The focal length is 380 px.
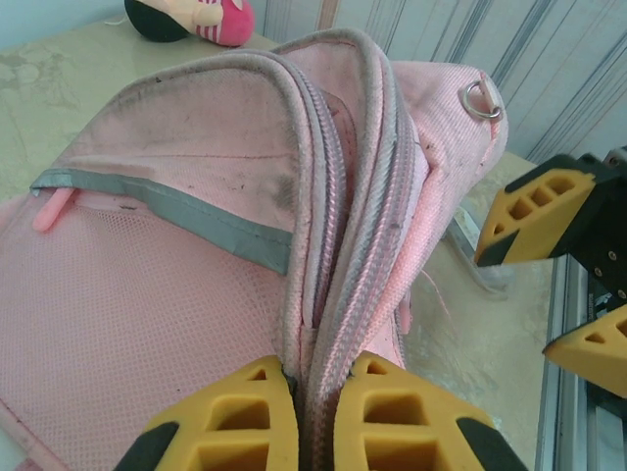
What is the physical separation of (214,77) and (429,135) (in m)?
0.10

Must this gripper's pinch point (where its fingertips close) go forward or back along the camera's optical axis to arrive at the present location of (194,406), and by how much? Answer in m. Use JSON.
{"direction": "back", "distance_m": 0.024}

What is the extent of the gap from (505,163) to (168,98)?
50.7 cm

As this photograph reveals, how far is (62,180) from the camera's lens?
0.23 m

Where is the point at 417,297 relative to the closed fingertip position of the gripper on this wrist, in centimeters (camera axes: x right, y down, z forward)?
(10.1, 2.6, 26.5)

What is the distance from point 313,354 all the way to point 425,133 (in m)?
0.06

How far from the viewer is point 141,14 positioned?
0.52 meters

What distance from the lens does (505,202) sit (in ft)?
0.64

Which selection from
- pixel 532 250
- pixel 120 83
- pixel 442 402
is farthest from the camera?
pixel 120 83

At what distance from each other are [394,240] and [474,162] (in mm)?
48

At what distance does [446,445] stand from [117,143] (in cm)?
22.2

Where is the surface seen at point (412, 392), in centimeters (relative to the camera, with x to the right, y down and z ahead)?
(1.9, 3.0, 7.1)

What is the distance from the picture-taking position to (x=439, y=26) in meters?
0.58

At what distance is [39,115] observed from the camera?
1.345 feet

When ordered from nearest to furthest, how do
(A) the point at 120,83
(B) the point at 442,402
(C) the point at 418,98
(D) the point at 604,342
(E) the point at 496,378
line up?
(B) the point at 442,402, (C) the point at 418,98, (D) the point at 604,342, (E) the point at 496,378, (A) the point at 120,83

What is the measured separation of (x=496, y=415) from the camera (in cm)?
30.0

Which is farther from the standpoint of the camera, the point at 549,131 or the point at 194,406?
the point at 549,131

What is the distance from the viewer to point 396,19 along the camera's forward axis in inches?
23.55

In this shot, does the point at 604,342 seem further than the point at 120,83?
No

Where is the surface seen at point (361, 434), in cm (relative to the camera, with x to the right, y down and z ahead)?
(0.8, 3.2, 6.0)

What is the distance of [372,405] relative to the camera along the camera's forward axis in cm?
7.2

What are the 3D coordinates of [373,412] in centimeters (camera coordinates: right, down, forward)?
(1.2, 3.4, 7.3)

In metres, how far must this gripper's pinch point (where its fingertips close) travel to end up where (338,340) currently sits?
0.02

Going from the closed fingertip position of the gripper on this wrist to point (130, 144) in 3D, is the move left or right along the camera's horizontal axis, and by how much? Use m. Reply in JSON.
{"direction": "left", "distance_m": 0.100}

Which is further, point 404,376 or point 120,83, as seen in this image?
point 120,83

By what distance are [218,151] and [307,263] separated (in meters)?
0.10

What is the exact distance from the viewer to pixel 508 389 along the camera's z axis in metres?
0.32
